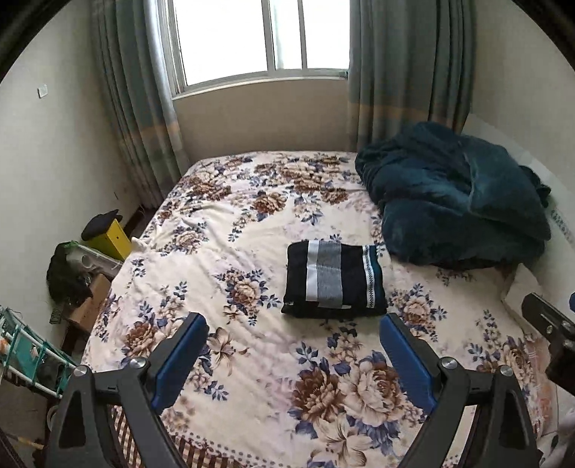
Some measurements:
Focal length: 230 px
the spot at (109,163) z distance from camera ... 1.440 m
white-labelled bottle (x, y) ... not found
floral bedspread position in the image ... (252,370)
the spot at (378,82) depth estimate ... 1.082 m
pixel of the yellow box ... (108,237)
